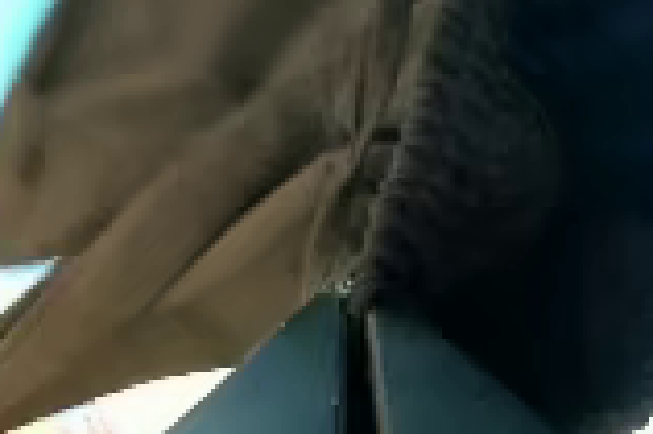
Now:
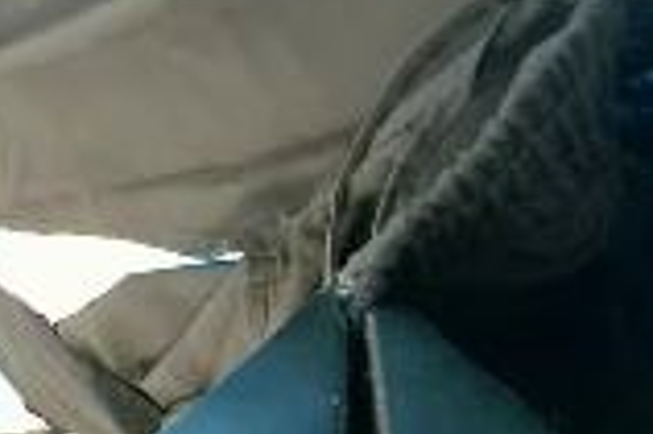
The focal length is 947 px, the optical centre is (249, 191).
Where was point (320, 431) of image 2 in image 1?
on the gripper
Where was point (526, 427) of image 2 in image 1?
on the gripper
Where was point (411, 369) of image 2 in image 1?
on the gripper
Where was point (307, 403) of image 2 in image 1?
on the gripper
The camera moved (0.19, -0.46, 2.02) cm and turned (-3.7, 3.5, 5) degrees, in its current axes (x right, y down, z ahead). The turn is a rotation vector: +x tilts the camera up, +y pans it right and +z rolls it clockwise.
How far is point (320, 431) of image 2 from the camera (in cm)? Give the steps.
In image 1: it moves with the camera, so can't triangulate
Depth ≈ 11.0 cm
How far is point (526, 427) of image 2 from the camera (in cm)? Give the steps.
In image 1: it moves with the camera, so can't triangulate
Depth ≈ 10.9 cm
